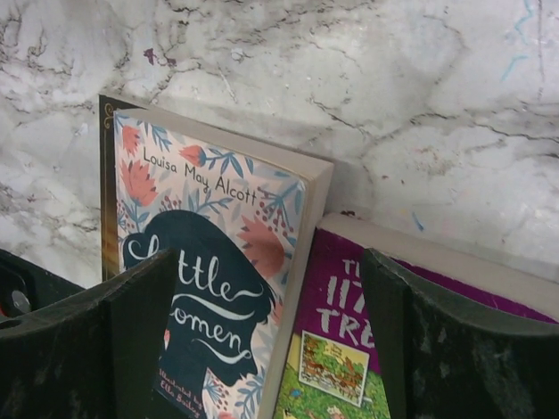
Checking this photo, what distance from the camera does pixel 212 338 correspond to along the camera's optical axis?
20.9 centimetres

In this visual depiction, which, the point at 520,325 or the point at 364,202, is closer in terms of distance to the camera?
the point at 520,325

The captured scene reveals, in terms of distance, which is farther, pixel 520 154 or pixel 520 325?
pixel 520 154

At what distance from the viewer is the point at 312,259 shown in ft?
0.589

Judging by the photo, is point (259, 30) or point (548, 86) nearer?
point (548, 86)

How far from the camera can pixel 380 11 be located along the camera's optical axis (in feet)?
0.501

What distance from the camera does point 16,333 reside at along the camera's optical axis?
67mm

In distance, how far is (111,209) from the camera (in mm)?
258

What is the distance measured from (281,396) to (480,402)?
0.185 meters

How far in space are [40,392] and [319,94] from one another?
158 mm

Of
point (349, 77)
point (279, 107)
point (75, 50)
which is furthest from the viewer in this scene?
point (75, 50)

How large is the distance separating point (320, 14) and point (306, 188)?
0.085 meters

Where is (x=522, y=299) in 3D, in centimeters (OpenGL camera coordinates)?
(10.1, -3.7, -14.2)

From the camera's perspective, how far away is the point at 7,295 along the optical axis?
1.253 ft

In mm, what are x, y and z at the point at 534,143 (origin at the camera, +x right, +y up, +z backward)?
(106, 28, -143)

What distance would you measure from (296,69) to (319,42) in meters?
0.017

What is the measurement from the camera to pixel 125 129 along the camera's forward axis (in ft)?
0.642

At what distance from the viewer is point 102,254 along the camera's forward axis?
0.922 feet

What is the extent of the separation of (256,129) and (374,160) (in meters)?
0.067

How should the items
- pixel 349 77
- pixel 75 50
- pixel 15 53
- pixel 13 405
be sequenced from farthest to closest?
pixel 15 53 → pixel 75 50 → pixel 349 77 → pixel 13 405

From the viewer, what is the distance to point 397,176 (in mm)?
172

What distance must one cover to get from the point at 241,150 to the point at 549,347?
141 mm

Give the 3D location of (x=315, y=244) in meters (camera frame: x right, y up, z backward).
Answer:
(0.018, -0.018, -0.176)
